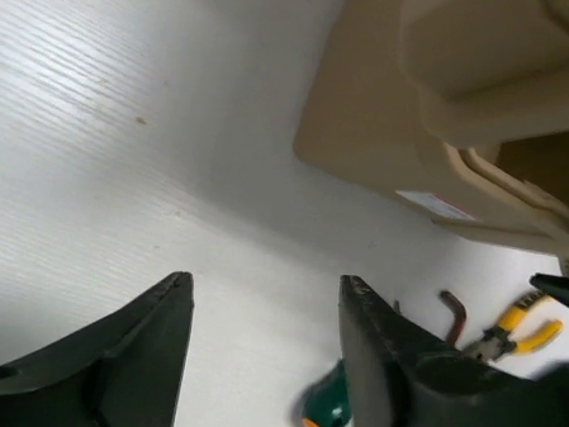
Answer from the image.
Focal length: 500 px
**Give the depth of point (278, 22) relative to the camera. Report lengths in m. Format: JSON**
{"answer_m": 0.348}

**What's the camera depth reading for point (38, 69)? Report lengths in m. Format: JSON**
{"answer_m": 0.280}

**Determine whether point (312, 238) or point (19, 285) is closer to the camera. Format: JSON**
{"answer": "point (19, 285)"}

**I want the one farther from the camera, point (153, 131) or point (553, 382). Format: JSON**
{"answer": "point (153, 131)"}

